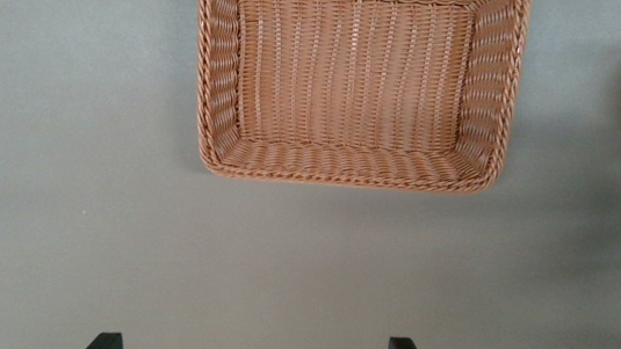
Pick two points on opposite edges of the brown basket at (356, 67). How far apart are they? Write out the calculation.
Actual size ~ 34.3 cm
Edges: (199, 57), (518, 79)
Apparent size = sqrt((518 - 199)**2 + (79 - 57)**2) = 320 px
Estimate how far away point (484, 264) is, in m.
0.608
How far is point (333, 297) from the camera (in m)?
0.625
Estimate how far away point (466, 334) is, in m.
0.636
